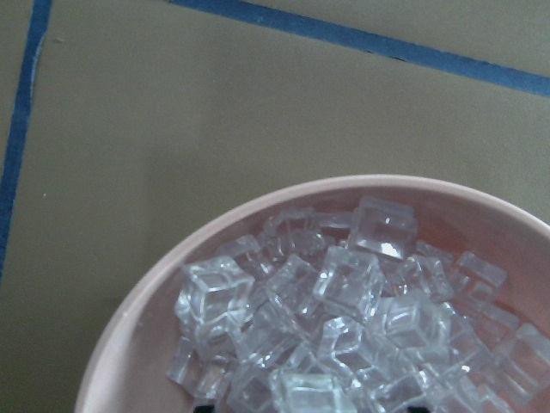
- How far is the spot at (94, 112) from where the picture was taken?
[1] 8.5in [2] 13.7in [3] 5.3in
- [1]
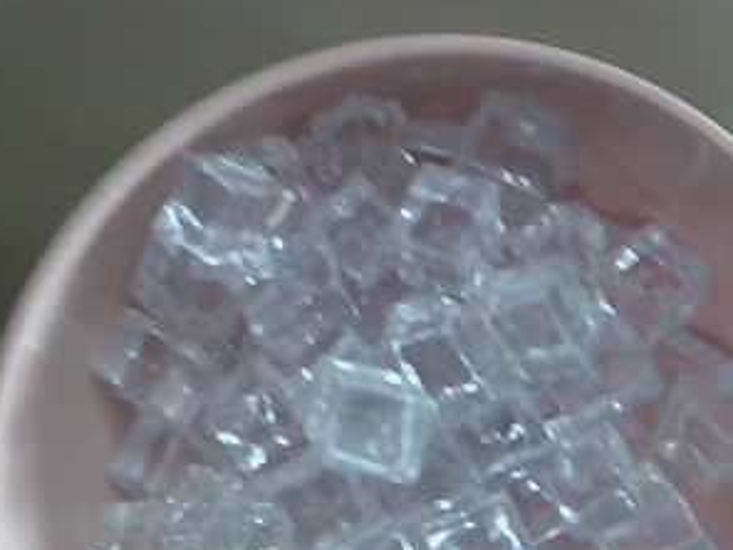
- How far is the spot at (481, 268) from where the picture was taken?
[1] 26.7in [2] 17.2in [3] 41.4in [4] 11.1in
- [4]
